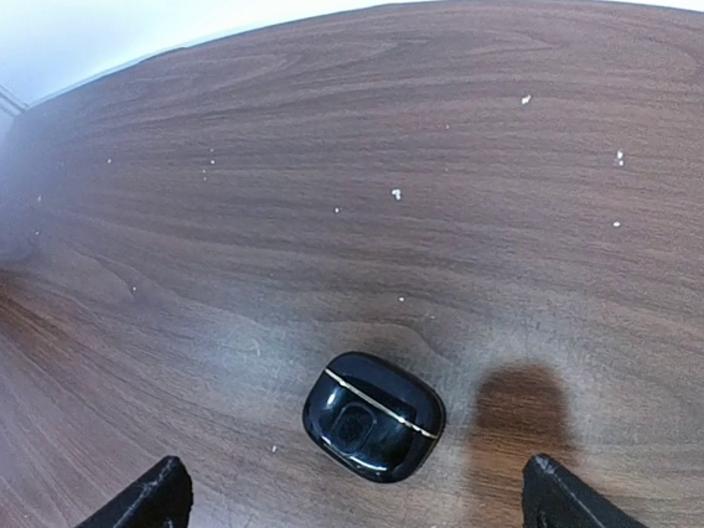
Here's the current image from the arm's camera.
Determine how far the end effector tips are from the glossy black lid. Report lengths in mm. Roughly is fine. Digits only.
57

